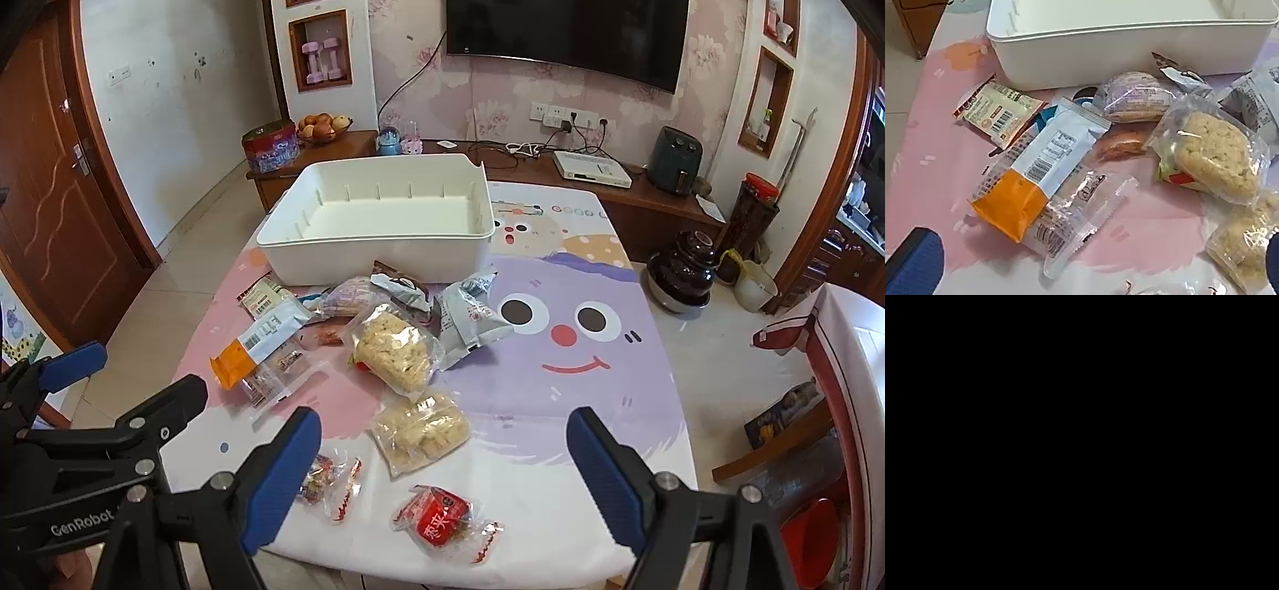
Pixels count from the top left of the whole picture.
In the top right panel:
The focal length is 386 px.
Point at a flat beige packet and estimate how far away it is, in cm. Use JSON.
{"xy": [996, 112], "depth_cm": 39.3}
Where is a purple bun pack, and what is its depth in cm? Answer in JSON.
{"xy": [1135, 103], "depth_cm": 35.7}
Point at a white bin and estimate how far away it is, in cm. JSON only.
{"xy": [1135, 12], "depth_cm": 51.3}
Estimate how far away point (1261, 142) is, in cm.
32.3
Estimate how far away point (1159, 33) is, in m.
0.368
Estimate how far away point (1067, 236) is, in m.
0.291
